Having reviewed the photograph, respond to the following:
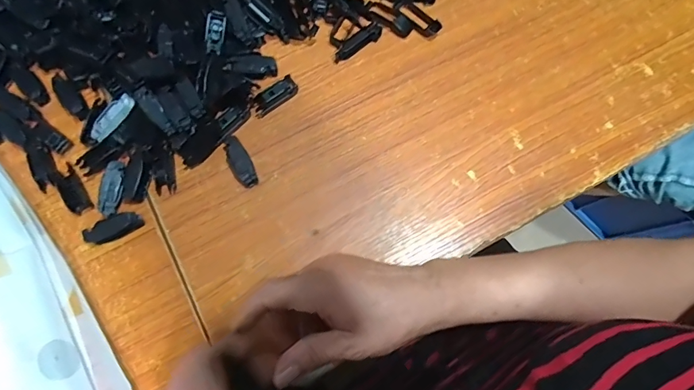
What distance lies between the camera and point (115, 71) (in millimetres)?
371

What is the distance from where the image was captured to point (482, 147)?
386 millimetres

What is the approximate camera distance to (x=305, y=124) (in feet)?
1.305

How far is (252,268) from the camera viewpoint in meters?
0.359

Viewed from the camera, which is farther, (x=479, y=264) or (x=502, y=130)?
(x=502, y=130)

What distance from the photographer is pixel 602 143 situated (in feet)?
1.259

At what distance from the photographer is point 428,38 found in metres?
0.418

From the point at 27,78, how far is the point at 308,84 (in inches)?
10.83

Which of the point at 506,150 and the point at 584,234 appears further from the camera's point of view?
the point at 584,234

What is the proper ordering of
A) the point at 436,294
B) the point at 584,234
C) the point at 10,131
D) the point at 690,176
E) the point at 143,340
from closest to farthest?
1. the point at 436,294
2. the point at 143,340
3. the point at 10,131
4. the point at 690,176
5. the point at 584,234

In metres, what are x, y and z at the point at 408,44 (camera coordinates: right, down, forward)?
(0.064, -0.157, 0.417)

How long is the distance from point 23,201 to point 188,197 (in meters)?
0.150

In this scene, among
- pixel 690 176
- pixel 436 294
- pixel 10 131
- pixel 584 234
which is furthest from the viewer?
pixel 584 234

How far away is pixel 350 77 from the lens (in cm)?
40.9

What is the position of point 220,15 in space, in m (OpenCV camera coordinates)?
(-0.119, -0.169, 0.377)

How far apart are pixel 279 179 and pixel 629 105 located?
349 millimetres

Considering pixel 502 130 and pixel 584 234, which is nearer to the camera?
pixel 502 130

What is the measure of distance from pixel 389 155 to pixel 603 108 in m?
0.215

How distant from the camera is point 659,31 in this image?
1.351 feet

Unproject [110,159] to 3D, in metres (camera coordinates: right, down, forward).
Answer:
(-0.218, -0.033, 0.371)

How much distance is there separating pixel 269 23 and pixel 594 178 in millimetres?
348

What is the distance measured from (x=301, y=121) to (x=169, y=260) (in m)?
0.180

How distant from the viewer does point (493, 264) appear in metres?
0.296
